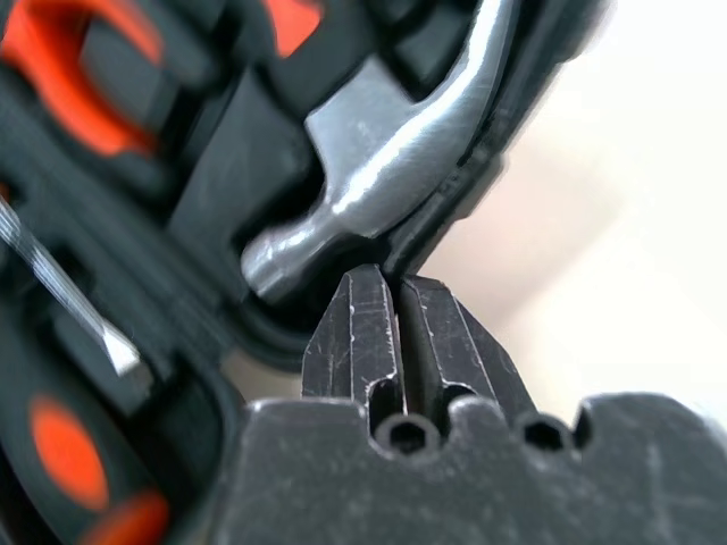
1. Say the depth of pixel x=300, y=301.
Looking through the camera, pixel x=300, y=301 is about 103 mm away.
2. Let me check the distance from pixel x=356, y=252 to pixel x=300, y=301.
The straight-line distance between pixel x=356, y=252 and pixel x=300, y=301 is 18 mm.
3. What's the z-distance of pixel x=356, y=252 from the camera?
The range from the camera to pixel x=356, y=252 is 97 mm.
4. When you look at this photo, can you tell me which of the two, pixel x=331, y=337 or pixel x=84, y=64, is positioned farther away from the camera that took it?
Of the two, pixel x=331, y=337 and pixel x=84, y=64, the farther is pixel x=84, y=64.
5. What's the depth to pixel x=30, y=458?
The camera's distance to pixel x=30, y=458 comes out to 126 mm.
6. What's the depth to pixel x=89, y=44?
Pixel x=89, y=44 lies at roughly 137 mm from the camera.
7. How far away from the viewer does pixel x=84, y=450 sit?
The z-distance from the camera to pixel x=84, y=450 is 126 mm.
